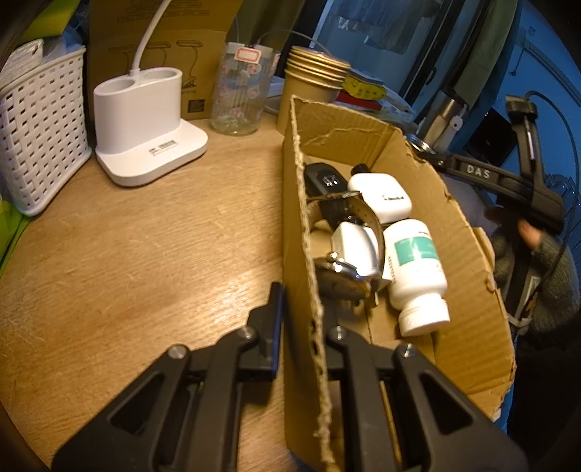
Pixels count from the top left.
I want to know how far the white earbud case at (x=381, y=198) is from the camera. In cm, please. 15.5 cm
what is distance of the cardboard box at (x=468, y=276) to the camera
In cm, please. 11.5 cm
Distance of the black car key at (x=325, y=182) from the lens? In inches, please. 7.1 in
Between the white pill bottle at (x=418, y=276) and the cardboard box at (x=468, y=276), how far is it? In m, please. 0.046 m
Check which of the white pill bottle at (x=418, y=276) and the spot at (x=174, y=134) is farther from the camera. The spot at (x=174, y=134)
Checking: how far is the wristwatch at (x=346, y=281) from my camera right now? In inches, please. 4.3 in
